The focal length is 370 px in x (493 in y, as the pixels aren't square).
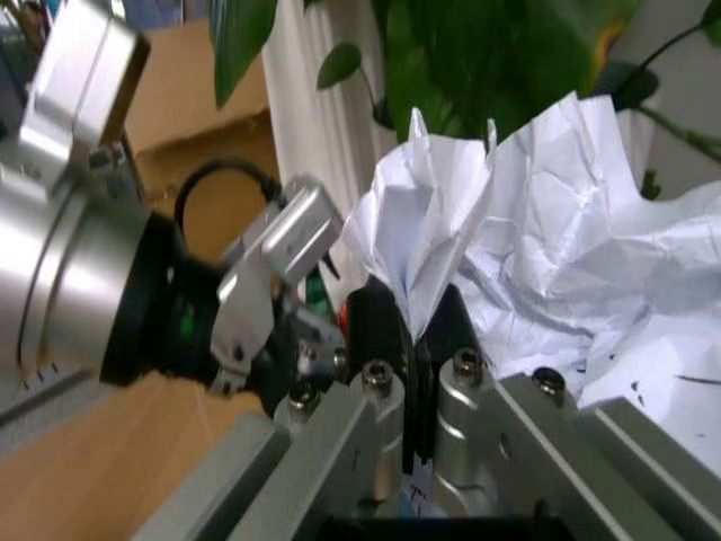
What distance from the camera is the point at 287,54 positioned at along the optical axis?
726mm

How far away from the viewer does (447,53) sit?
11.71 inches

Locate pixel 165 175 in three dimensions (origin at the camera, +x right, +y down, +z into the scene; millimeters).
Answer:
(-440, -172, 833)

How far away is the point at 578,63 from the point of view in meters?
0.20

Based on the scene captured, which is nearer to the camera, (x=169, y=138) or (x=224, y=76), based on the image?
(x=224, y=76)

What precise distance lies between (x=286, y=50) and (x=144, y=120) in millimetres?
313

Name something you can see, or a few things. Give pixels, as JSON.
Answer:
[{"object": "crumpled white paper wad", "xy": [563, 271]}]

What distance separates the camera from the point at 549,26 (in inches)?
8.43

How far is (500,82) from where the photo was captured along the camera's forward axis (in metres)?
0.26

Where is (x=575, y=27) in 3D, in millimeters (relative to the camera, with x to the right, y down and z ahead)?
(125, -105, 203)

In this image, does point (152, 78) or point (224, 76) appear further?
point (152, 78)

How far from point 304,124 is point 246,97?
160mm

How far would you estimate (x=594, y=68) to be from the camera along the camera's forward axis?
7.88 inches

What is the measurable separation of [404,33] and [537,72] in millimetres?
139

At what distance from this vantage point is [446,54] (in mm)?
299

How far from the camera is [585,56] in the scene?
0.657ft

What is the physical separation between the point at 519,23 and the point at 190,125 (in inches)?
28.36
